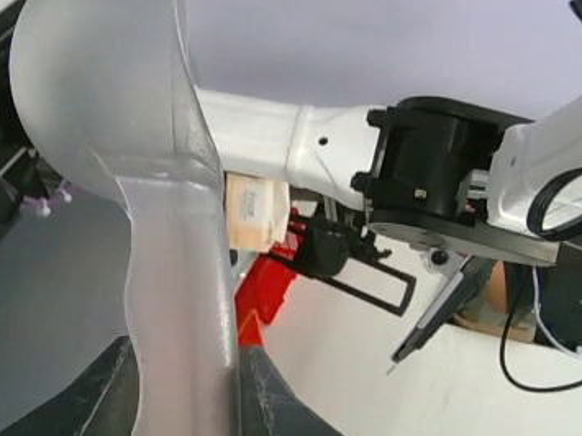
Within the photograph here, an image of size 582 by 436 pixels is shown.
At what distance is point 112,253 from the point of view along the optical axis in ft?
2.491

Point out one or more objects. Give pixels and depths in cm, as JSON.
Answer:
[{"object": "scoop", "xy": [127, 127], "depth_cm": 13.0}]

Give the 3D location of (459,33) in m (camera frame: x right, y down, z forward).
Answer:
(0.173, -0.190, 0.716)

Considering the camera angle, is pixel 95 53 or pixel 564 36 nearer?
pixel 95 53

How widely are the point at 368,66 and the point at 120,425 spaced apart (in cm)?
71.8

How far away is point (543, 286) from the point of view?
29.28 inches

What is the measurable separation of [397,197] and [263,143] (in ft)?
0.340

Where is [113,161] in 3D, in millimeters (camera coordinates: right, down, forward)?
(-37, -12, 131)

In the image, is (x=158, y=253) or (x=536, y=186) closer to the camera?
(x=158, y=253)

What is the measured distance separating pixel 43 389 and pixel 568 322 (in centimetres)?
56.8

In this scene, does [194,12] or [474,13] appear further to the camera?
[194,12]

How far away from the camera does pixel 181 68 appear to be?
131 millimetres

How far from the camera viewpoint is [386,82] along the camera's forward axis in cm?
78.9

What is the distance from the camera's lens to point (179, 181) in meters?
0.132

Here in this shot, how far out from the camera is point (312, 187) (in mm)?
480

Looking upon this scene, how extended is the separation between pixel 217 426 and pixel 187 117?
0.062m

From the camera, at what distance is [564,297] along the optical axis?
727 mm

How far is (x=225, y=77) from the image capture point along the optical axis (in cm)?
86.7
